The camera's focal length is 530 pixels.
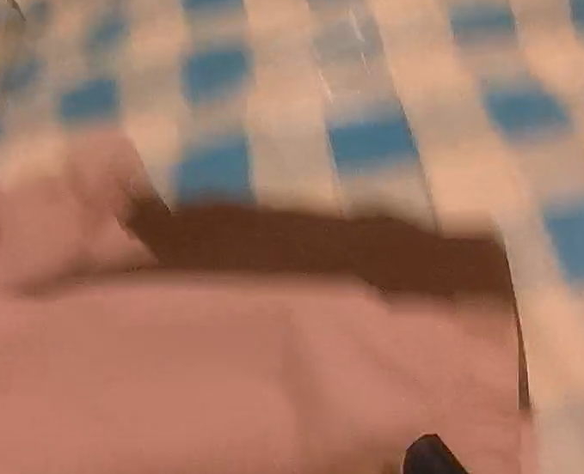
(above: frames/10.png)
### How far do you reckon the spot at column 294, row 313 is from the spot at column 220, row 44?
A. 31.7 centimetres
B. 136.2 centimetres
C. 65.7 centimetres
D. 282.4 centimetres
A.

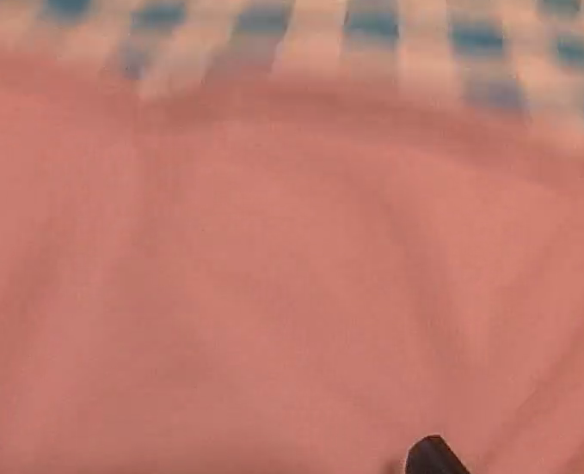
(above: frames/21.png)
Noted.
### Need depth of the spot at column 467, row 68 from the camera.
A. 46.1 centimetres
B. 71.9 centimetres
A.

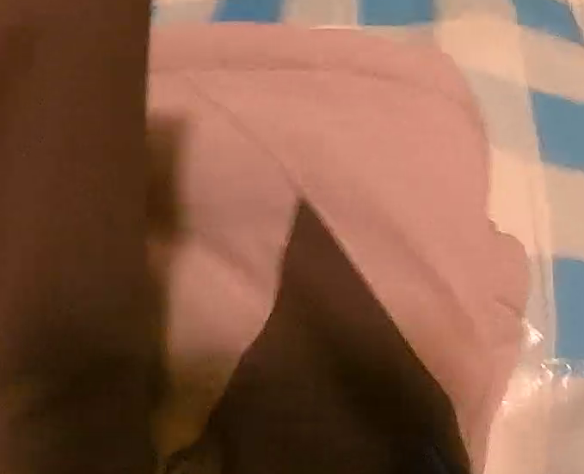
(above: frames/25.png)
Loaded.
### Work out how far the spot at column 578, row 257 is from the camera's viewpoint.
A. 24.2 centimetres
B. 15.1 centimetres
A.

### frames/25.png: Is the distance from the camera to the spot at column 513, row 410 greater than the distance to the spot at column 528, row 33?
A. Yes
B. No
B.

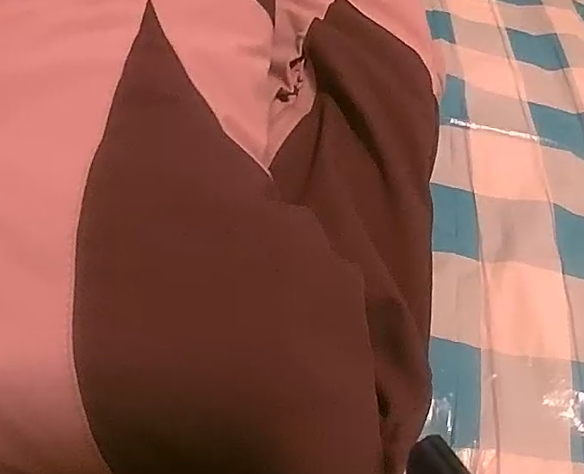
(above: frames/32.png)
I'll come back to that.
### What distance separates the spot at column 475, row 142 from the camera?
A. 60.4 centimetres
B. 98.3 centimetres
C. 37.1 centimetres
C.

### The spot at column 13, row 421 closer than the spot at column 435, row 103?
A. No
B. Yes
B.

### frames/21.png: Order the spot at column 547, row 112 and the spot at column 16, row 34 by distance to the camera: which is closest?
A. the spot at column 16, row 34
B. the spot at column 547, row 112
B.

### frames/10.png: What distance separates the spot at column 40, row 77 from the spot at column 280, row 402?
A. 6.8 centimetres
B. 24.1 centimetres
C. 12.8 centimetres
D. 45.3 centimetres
D.

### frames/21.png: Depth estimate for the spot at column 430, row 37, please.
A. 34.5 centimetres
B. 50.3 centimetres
B.

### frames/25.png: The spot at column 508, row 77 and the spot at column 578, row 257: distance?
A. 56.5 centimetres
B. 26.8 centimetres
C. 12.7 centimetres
C.

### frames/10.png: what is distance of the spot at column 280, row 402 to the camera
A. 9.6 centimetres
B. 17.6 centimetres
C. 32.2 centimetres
B.

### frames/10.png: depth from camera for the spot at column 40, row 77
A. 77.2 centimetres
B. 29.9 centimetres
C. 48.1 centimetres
C.

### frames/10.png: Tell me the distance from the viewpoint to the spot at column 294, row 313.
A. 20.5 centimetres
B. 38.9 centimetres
A.

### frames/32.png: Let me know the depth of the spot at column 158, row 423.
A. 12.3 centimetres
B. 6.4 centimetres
A.

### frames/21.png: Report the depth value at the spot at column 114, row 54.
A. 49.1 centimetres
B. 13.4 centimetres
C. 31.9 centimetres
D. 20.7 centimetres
A.

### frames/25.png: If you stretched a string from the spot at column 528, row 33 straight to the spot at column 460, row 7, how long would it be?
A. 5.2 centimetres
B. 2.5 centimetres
A.

